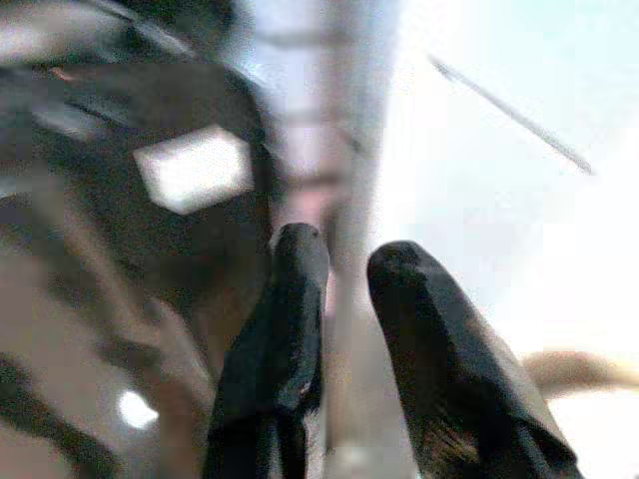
Operator: 4.3 cm: is the point at <381, 323> farther than that from the camera? (Y/N)
Robot: Y
Operator: What is the depth separation between the point at <442, 330> and the point at <376, 271>, the farther of the two? Answer in a sentence.
Robot: The point at <376, 271> sits 2.7 cm further back.
Operator: In the actual world, the point at <423, 436> is how far from the point at <442, 330>? Tell me briefly.
Robot: About 1.9 cm.
